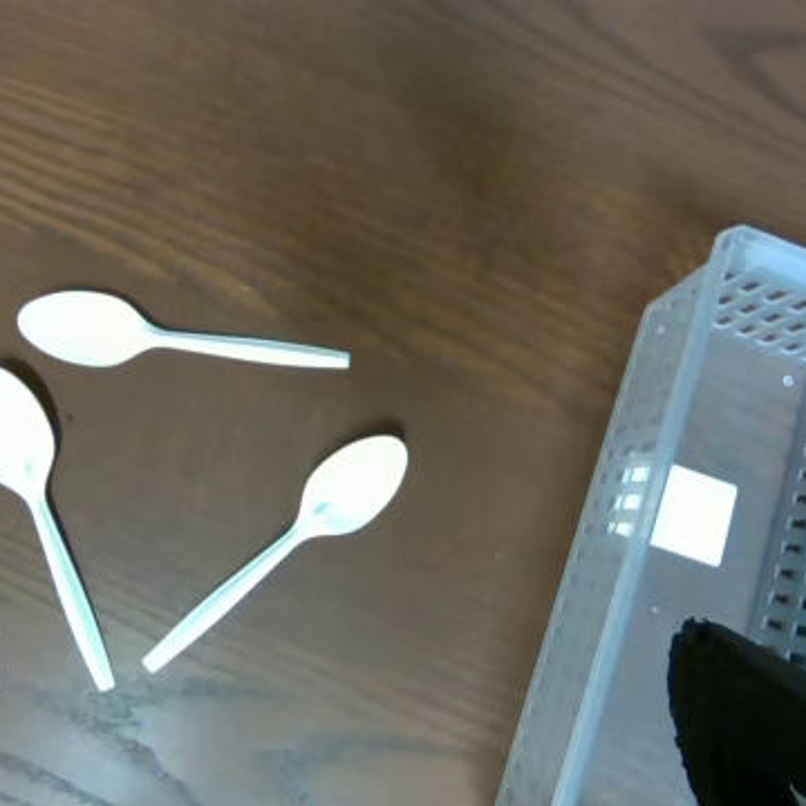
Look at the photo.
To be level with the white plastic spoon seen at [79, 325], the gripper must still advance 280 millimetres.
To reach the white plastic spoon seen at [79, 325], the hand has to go left.
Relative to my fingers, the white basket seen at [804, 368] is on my right.
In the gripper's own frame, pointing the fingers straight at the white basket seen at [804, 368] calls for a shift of 265 millimetres right and 84 millimetres down.
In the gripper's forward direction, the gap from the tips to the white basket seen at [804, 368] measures 293 millimetres.
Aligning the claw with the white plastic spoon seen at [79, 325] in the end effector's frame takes 123 millimetres left and 56 millimetres down.
